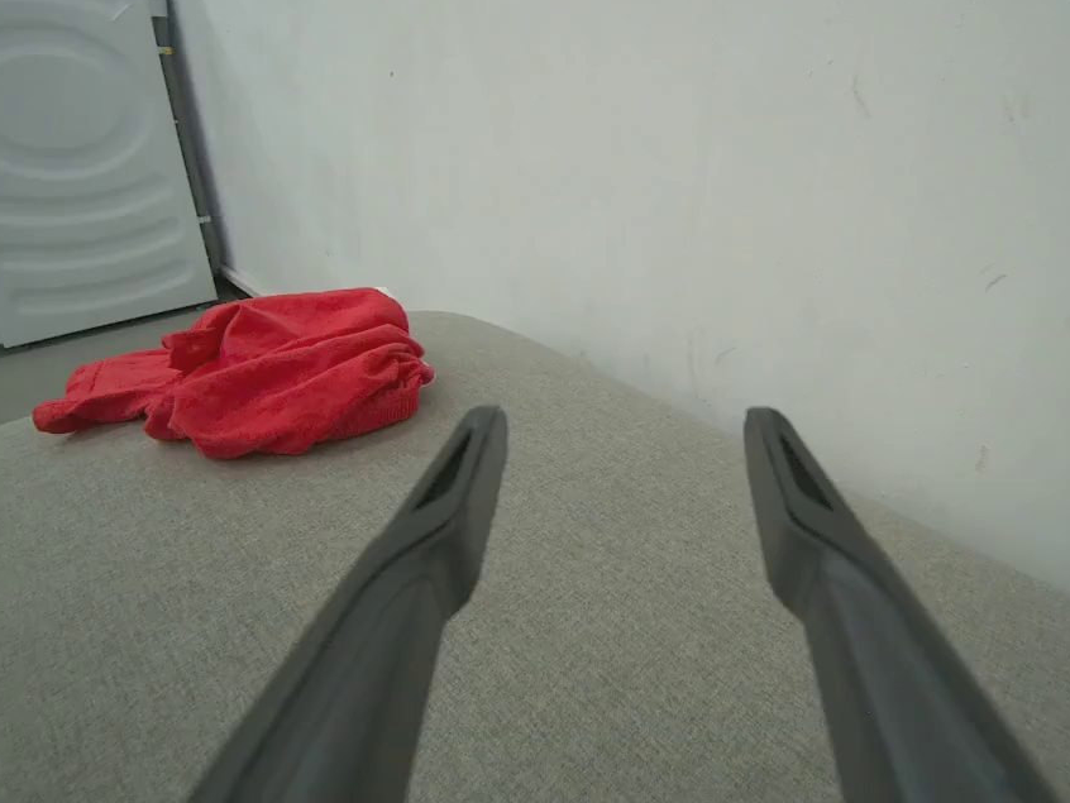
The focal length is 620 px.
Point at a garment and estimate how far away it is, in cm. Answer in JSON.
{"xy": [296, 371], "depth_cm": 37.6}
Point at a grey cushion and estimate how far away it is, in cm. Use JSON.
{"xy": [77, 583], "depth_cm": 27.7}
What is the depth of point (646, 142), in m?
0.558
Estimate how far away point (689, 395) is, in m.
0.615
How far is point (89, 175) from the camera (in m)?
1.256
